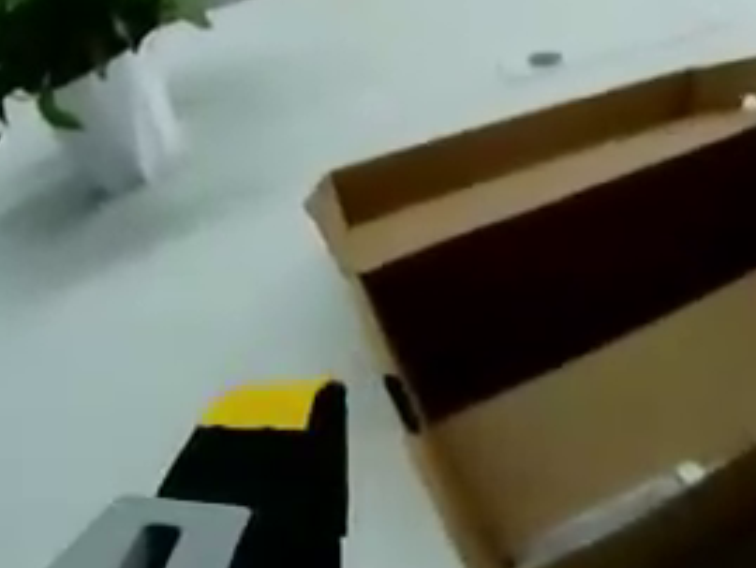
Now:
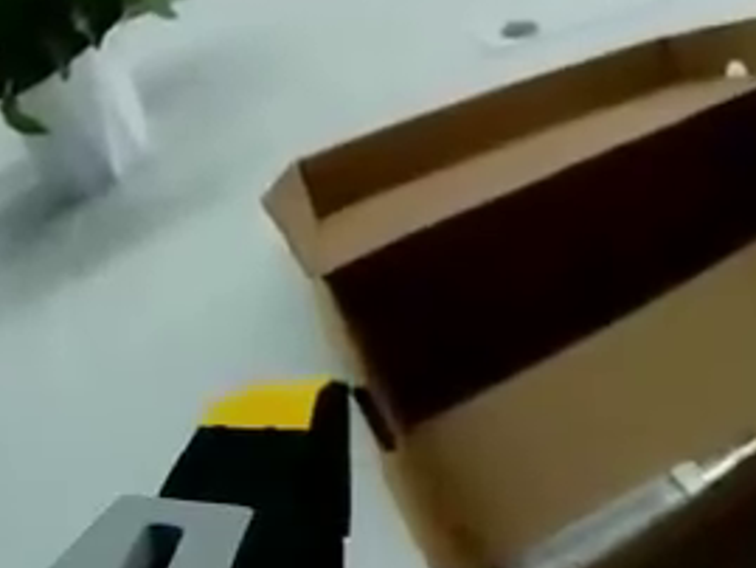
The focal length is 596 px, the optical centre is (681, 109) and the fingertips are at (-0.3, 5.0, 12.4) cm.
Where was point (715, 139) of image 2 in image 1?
[728, 167]
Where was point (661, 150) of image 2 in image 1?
[678, 176]
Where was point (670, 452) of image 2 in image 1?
[677, 450]
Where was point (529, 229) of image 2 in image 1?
[554, 241]
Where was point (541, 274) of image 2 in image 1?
[562, 284]
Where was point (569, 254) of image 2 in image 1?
[589, 267]
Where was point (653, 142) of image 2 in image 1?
[671, 167]
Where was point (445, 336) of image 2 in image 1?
[470, 336]
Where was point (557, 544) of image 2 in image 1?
[569, 528]
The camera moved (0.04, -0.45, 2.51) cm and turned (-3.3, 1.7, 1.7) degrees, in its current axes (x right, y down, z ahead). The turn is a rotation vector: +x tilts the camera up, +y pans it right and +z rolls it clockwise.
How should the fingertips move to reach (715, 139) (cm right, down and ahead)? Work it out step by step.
Match in image 1: (728, 167)
Lens distortion: small
Corrected for the turn = (728, 167) rotated by (3.3, -1.7, -1.7) degrees = (711, 131)
Shift in y = 131 - 139 = -8 px, too small to triangulate
Estimated depth ~ 32.6 cm
Right of the camera = (x - centre x) * depth / focal length = (715 - 681) * 32.6 / 596 = 1.9 cm
Down from the camera = (y - centre y) * depth / focal length = (139 - 109) * 32.6 / 596 = 1.6 cm
From the fingertips = (right, down, depth) - fingertips = (1.9, 1.6, 32.6) - (-0.3, 5.0, 12.4) = (2.2, -3.4, 20.2) cm
If I closed now, would that point be between the fingertips? no
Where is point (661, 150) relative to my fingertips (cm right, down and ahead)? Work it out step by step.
Match in image 1: (678, 176)
Lens distortion: small
Corrected for the turn = (678, 176) rotated by (3.3, -1.7, -1.7) degrees = (662, 142)
Shift in y = 142 - 150 = -8 px, too small to triangulate
Estimated depth ~ 30.5 cm
Right of the camera = (x - centre x) * depth / focal length = (661 - 681) * 30.5 / 596 = -1.0 cm
Down from the camera = (y - centre y) * depth / focal length = (150 - 109) * 30.5 / 596 = 2.1 cm
From the fingertips = (right, down, depth) - fingertips = (-1.0, 2.1, 30.5) - (-0.3, 5.0, 12.4) = (-0.7, -2.9, 18.1) cm
If I closed now, would that point be between the fingertips? no
